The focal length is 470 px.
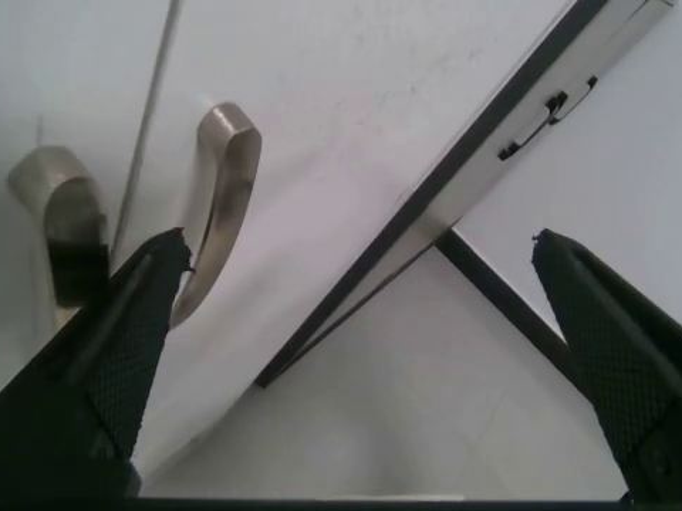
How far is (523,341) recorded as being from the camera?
1.444 m

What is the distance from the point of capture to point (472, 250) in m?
1.467

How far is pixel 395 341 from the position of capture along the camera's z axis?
3.645ft

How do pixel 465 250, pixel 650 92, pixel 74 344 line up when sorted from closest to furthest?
pixel 74 344, pixel 650 92, pixel 465 250

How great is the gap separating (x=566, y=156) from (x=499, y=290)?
0.446 meters

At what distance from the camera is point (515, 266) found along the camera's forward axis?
4.678 feet

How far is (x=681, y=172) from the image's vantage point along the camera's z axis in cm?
112.4

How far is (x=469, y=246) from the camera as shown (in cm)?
146.9

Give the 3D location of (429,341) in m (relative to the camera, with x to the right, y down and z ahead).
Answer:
(0.225, 0.219, 1.183)

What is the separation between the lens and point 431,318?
1.237 metres

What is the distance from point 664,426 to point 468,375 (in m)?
1.184

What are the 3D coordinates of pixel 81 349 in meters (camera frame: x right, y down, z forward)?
(-0.048, 0.017, 0.082)

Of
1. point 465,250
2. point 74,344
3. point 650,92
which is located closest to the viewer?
point 74,344

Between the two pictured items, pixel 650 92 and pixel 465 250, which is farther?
pixel 465 250

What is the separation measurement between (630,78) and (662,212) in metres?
0.341

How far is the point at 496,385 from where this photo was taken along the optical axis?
1.243 m

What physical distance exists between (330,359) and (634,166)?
35.28 inches

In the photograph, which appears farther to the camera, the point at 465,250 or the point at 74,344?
the point at 465,250

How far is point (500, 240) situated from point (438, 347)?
0.430 meters

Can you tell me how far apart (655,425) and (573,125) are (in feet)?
4.243

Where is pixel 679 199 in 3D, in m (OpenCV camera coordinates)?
(0.830, -0.138, 1.147)

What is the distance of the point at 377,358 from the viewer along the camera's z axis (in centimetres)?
105.1

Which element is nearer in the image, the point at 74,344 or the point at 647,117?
the point at 74,344
